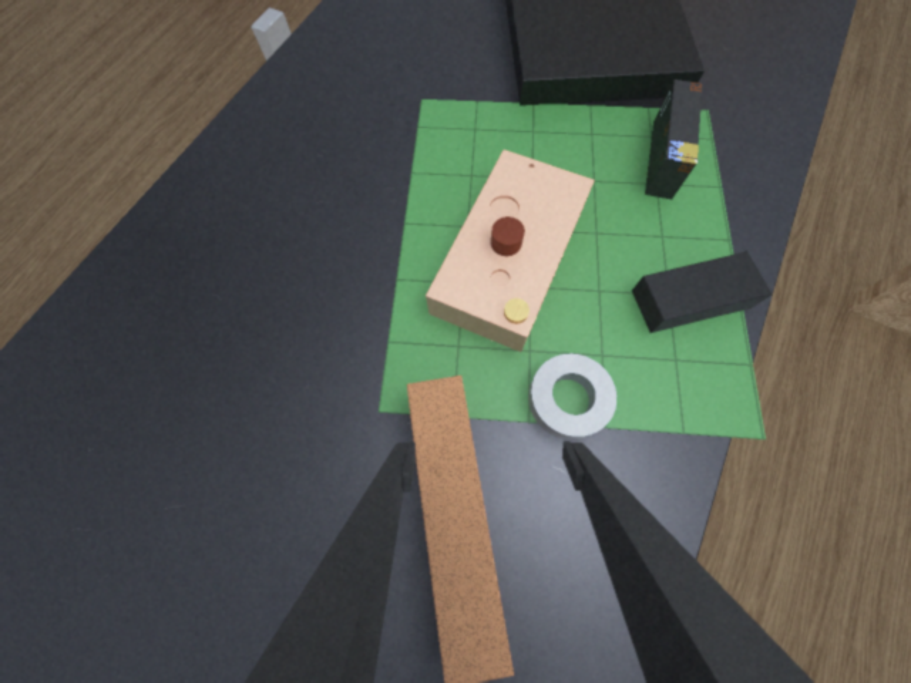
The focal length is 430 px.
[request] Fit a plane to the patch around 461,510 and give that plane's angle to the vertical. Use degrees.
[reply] 90
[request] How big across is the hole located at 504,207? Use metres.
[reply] 0.025
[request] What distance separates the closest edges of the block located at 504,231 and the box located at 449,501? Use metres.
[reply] 0.049
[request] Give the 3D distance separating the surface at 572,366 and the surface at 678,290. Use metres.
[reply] 0.104
